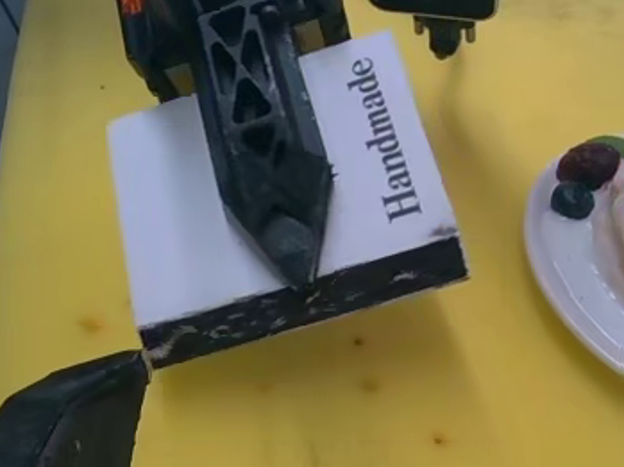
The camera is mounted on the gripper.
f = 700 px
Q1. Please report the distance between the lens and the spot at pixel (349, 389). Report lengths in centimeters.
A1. 19.5 centimeters

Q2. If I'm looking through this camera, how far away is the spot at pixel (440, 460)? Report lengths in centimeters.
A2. 18.2 centimeters

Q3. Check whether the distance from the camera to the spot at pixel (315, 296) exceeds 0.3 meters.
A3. no

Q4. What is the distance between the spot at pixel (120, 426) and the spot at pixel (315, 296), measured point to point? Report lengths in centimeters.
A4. 8.4 centimeters

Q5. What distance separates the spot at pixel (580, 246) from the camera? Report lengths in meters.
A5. 0.217 meters

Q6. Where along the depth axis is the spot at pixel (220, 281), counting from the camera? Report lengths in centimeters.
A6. 17.0 centimeters

